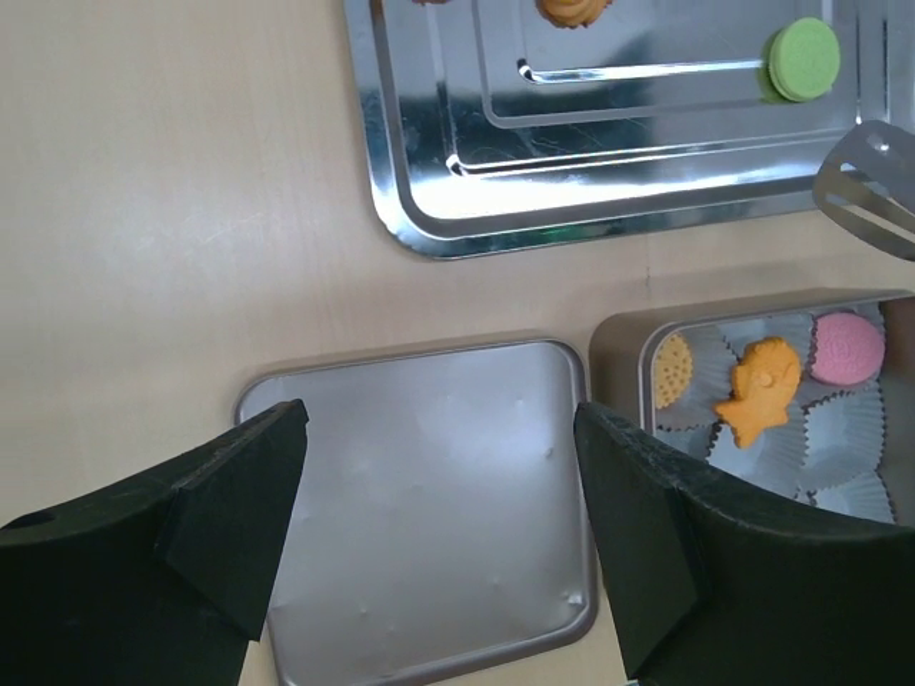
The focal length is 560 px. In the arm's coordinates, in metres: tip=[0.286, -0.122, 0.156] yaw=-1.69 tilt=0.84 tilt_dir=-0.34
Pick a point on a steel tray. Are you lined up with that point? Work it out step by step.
Steel tray: pixel (519, 132)
Spot straight below the gripper: (383, 361)
Gap right in the image: about 0.072 m
Gap up in the image: about 0.118 m
Image right, in the arm's axes = (cos(yaw), sin(yaw)) = (cos(-1.69), sin(-1.69)) = (-0.119, -0.993)
Image up, in the arm's axes = (-sin(yaw), cos(yaw)) = (0.993, -0.119)
Move = gap right * image right + gap up * image up = 0.072 * (-0.119, -0.993) + 0.118 * (0.993, -0.119) = (0.109, -0.086) m
Goal = tip + move = (0.286, -0.122) + (0.109, -0.086) = (0.395, -0.208) m
Distance to move = sqrt(0.109^2 + (-0.086)^2) = 0.139 m
Lined up (within 0.02 m)? 0.139 >= 0.02, so no
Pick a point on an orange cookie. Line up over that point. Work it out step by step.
Orange cookie: pixel (767, 375)
Spot straight below the gripper: (383, 361)
Gap right in the image: about 0.203 m
Gap up in the image: about -0.010 m
Image right, in the arm's axes = (cos(yaw), sin(yaw)) = (cos(-1.69), sin(-1.69)) = (-0.119, -0.993)
Image up, in the arm's axes = (-sin(yaw), cos(yaw)) = (0.993, -0.119)
Move = gap right * image right + gap up * image up = 0.203 * (-0.119, -0.993) + (-0.010) * (0.993, -0.119) = (-0.034, -0.200) m
Goal = tip + move = (0.286, -0.122) + (-0.034, -0.200) = (0.252, -0.322) m
Distance to move = sqrt((-0.034)^2 + (-0.200)^2) = 0.203 m
Lined up already (within 0.02 m)? 0.203 >= 0.02, so no
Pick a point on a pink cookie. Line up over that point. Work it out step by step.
Pink cookie: pixel (849, 349)
Spot straight below the gripper: (383, 361)
Gap right in the image: about 0.273 m
Gap up in the image: about 0.000 m
Image right, in the arm's axes = (cos(yaw), sin(yaw)) = (cos(-1.69), sin(-1.69)) = (-0.119, -0.993)
Image up, in the arm's axes = (-sin(yaw), cos(yaw)) = (0.993, -0.119)
Move = gap right * image right + gap up * image up = 0.273 * (-0.119, -0.993) + 0.000 * (0.993, -0.119) = (-0.032, -0.271) m
Goal = tip + move = (0.286, -0.122) + (-0.032, -0.271) = (0.254, -0.393) m
Distance to move = sqrt((-0.032)^2 + (-0.271)^2) = 0.273 m
Lined up already (within 0.02 m)? 0.273 >= 0.02, so no
